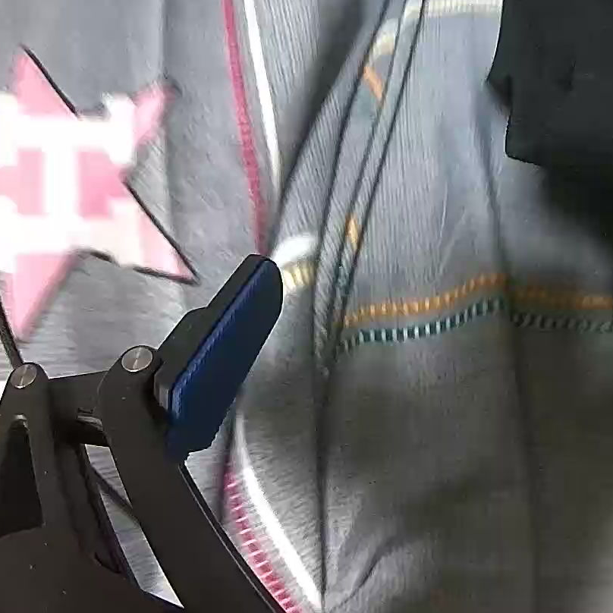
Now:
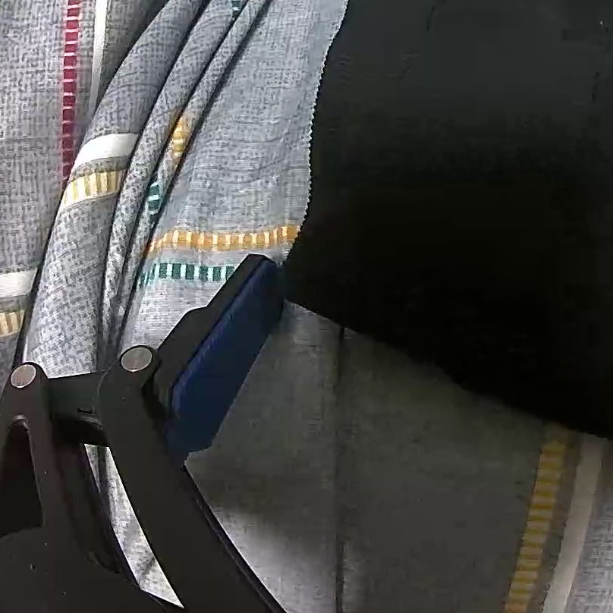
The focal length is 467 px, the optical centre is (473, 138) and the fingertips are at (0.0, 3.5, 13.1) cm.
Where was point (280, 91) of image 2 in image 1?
[427, 187]
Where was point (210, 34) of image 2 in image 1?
[358, 145]
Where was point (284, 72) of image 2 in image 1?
[425, 171]
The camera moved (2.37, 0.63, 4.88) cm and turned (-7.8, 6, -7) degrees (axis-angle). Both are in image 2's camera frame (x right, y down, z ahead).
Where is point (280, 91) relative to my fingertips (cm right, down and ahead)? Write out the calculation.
In image 1: (427, 187)
Lens distortion: too large to triangulate
Estimated depth ≈ 14.4 cm
Right of the camera ≈ -6.3 cm
Down from the camera ≈ -1.6 cm
Offset = (right, down, depth) - fingertips = (-6.3, -1.6, 14.4) - (0.0, 3.5, 13.1) = (-6.3, -5.1, 1.3) cm
Would the fingertips close on that exact spot? no
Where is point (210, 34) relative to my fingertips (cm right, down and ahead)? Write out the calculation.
In image 1: (358, 145)
Lens distortion: too large to triangulate
Estimated depth ≈ 14.2 cm
Right of the camera ≈ -9.2 cm
Down from the camera ≈ -3.6 cm
Offset = (right, down, depth) - fingertips = (-9.2, -3.6, 14.2) - (0.0, 3.5, 13.1) = (-9.2, -7.1, 1.1) cm
Would the fingertips close on that exact spot? no
